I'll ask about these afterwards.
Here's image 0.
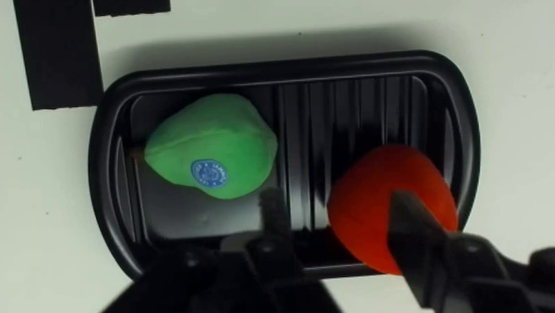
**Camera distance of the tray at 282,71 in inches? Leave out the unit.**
12.5

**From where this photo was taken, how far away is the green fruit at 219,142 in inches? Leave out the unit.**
11.3

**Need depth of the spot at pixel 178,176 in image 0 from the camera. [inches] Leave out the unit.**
12.1

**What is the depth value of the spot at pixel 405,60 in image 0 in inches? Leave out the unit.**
12.7

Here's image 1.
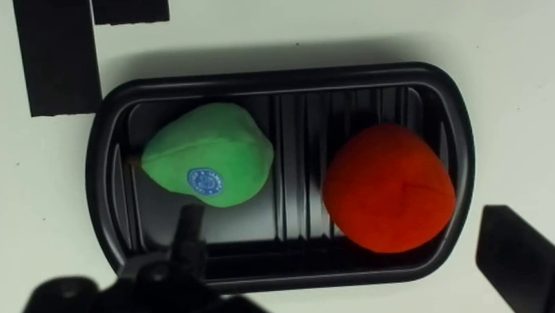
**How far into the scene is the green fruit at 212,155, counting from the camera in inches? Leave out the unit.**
11.4

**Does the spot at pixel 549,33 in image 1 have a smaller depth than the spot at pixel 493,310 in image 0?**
no

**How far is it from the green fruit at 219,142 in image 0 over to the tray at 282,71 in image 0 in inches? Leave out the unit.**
2.5

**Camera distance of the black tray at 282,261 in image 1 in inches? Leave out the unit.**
14.5

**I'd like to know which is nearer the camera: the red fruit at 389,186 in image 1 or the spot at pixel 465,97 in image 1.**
red fruit at 389,186 in image 1

